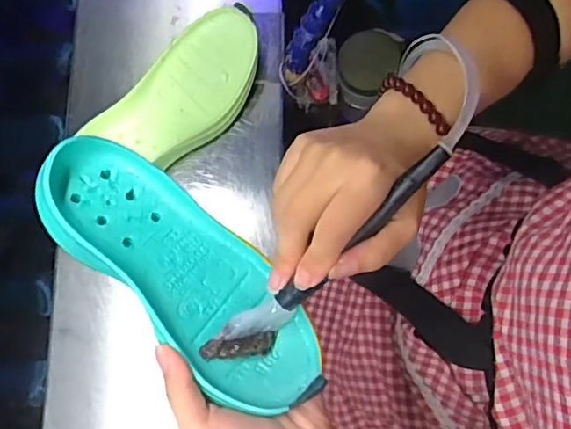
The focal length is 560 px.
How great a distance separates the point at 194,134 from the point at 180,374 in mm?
344

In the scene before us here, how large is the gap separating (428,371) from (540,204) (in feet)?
0.516

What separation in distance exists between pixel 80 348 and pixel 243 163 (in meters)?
0.253

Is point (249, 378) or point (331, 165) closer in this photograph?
point (331, 165)

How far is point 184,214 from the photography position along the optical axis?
0.348 metres

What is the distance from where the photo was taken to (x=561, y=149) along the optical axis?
0.530 m

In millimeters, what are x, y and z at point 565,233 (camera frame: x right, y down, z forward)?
(170, 11, 342)

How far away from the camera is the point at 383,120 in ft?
1.085

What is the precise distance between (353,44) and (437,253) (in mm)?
305

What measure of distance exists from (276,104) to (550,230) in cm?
35.1

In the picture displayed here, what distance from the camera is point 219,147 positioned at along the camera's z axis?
615 mm

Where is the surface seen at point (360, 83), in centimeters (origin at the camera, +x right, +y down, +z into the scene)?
(8.7, -15.3, 65.5)

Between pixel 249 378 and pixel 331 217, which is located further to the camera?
pixel 249 378

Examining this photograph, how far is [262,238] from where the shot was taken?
589mm

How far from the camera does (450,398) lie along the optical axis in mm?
448

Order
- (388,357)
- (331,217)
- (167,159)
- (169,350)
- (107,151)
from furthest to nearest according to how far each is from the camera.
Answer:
1. (167,159)
2. (388,357)
3. (107,151)
4. (169,350)
5. (331,217)

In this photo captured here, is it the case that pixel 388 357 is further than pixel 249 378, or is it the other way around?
pixel 388 357

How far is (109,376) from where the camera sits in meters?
0.569

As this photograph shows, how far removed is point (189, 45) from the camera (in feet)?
2.020

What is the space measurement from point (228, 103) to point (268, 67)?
0.071m

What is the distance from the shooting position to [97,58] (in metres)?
0.646

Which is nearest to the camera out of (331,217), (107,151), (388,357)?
(331,217)

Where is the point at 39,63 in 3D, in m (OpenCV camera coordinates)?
(-0.312, -0.191, 0.712)
